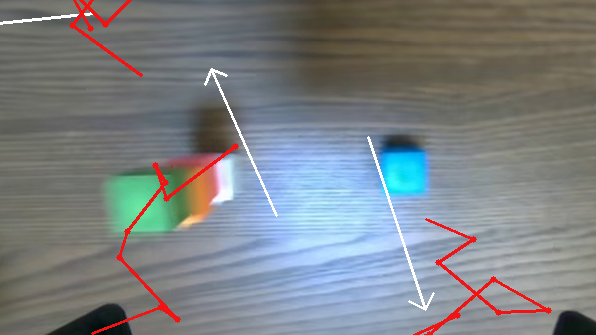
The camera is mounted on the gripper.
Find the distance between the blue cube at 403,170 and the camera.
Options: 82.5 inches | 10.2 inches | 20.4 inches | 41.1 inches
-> 10.2 inches
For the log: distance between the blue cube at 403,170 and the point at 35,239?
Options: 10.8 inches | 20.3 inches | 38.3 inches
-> 10.8 inches
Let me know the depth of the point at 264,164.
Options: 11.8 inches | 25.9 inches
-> 11.8 inches
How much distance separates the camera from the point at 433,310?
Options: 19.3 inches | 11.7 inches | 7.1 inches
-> 11.7 inches
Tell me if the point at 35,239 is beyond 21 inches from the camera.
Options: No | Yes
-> No
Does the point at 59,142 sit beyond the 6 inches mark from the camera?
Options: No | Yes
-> Yes
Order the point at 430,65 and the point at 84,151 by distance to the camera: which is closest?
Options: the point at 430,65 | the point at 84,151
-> the point at 430,65
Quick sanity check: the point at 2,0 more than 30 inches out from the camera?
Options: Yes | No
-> No
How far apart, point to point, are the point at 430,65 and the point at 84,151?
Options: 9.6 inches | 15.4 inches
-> 9.6 inches
